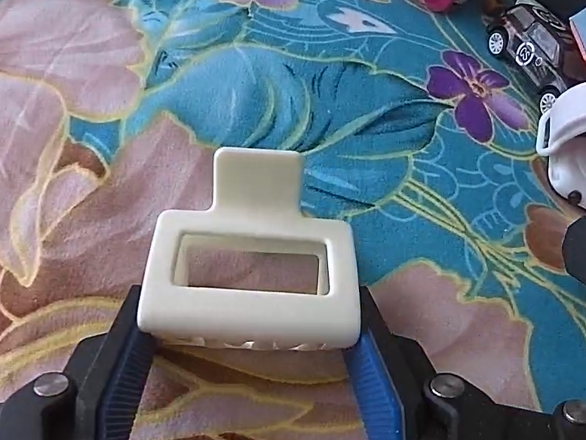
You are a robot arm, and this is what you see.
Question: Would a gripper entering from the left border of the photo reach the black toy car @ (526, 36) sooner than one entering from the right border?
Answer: no

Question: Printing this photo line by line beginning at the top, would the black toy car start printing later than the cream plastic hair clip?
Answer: no

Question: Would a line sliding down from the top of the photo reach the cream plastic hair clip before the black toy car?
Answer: no

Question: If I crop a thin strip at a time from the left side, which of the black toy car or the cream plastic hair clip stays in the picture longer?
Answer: the black toy car

